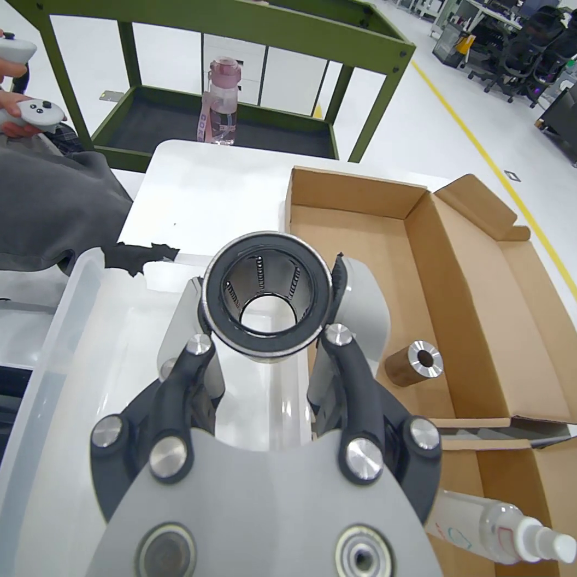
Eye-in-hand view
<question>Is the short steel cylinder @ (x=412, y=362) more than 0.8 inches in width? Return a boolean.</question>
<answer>true</answer>
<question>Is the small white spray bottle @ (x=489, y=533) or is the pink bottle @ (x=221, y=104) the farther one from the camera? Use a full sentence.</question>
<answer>Of the two, the small white spray bottle @ (x=489, y=533) and the pink bottle @ (x=221, y=104), the farther is the pink bottle.</answer>
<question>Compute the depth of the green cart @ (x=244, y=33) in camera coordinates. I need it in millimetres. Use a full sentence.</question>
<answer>The green cart @ (x=244, y=33) appears at a camera distance of 422 millimetres.</answer>
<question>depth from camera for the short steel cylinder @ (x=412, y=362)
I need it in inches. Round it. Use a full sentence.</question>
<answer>The short steel cylinder @ (x=412, y=362) appears at a camera distance of 10 inches.</answer>
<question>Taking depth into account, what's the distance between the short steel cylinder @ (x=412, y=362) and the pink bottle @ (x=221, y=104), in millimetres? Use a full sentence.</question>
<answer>The actual distance between the short steel cylinder @ (x=412, y=362) and the pink bottle @ (x=221, y=104) is close to 751 millimetres.</answer>
